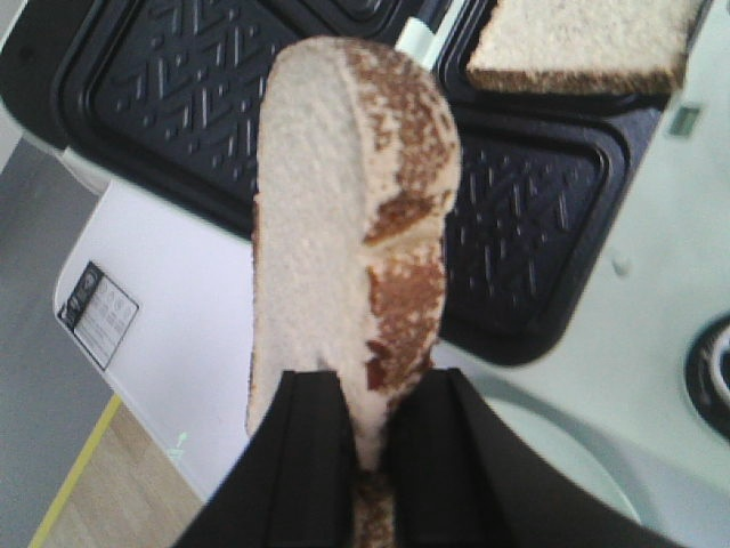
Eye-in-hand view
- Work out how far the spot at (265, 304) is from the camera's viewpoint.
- 15.5 cm.
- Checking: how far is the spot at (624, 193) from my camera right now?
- 25.1 cm.
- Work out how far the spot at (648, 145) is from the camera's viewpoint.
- 25.1 cm.
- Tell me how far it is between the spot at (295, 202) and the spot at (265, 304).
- 4.3 cm.
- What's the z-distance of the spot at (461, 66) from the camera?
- 33.0 cm.
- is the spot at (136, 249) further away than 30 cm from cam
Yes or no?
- Yes.
